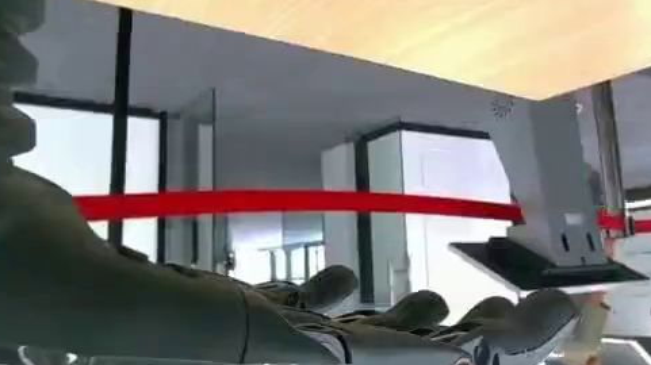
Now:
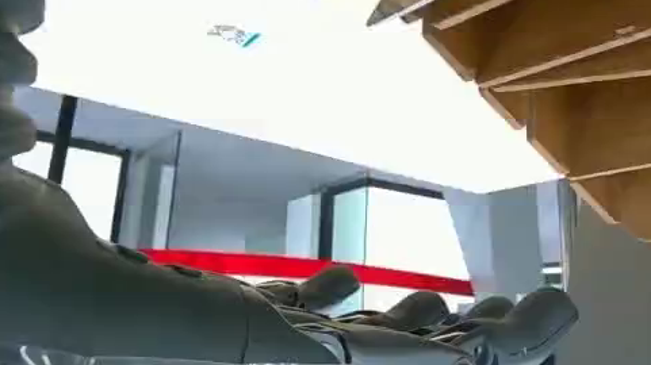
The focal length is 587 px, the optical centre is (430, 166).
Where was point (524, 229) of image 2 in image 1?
[568, 149]
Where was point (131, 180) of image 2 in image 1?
[171, 140]
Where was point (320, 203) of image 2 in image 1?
[353, 150]
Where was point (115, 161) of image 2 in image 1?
[153, 123]
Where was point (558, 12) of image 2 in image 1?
out of view
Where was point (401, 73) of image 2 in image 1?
out of view
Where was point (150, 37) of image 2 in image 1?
out of view
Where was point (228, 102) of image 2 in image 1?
[312, 10]
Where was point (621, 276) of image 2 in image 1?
out of view
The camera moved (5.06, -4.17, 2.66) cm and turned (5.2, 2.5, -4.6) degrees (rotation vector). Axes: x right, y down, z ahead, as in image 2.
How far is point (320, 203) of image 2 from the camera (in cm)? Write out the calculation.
Match in image 1: (353, 150)
Lens distortion: small
Without the rotation = (353, 150) rotated by (-5.2, -2.5, 4.6) degrees = (326, 196)
Disparity in y = 196 − 203 = -7 px, too small to triangulate
Estimated depth ≈ 384.7 cm
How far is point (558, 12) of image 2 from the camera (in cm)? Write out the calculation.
Match in image 1: out of view, so can't triangulate
Estimated depth ≈ 15.9 cm
